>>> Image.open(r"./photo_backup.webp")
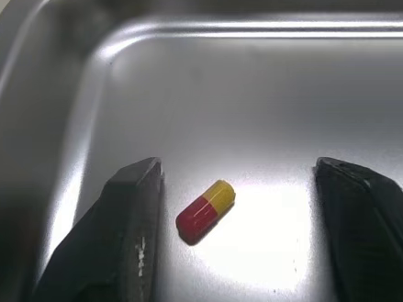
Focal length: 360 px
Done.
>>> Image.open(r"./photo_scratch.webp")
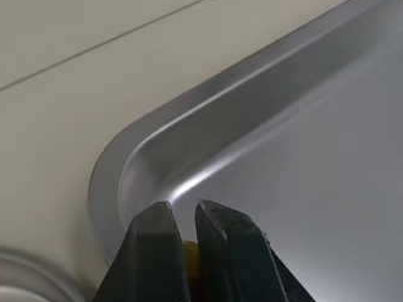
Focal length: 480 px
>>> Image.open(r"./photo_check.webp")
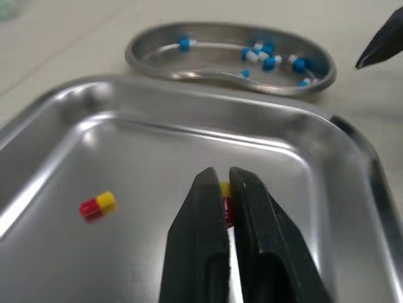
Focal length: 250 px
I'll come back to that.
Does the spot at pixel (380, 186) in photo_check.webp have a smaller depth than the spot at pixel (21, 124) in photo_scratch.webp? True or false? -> true
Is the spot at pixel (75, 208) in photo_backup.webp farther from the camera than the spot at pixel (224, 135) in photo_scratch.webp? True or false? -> false
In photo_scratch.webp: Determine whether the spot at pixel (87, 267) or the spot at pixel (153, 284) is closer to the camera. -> the spot at pixel (153, 284)
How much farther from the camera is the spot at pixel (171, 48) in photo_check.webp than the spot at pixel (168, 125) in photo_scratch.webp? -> 0.062 m
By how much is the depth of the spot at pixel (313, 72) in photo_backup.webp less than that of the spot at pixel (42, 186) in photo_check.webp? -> 0.031 m
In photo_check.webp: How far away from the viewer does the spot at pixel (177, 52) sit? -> 0.261 m
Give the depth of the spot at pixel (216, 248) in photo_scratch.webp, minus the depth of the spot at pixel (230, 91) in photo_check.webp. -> -0.093 m
